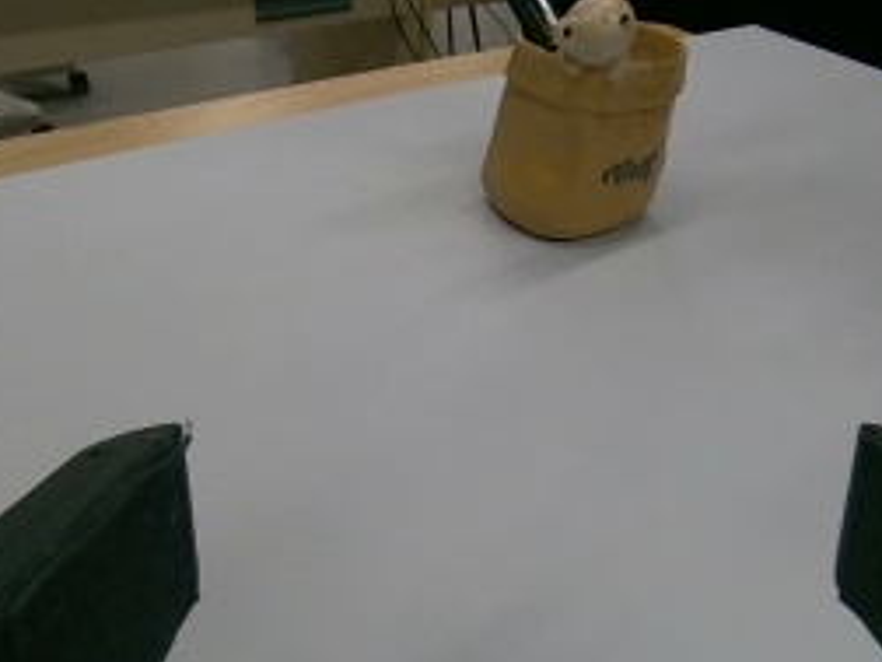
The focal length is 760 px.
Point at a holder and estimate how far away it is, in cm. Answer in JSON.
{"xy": [579, 131], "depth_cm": 31.5}
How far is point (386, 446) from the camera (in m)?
0.247
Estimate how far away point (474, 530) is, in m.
0.223
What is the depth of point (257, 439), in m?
0.246
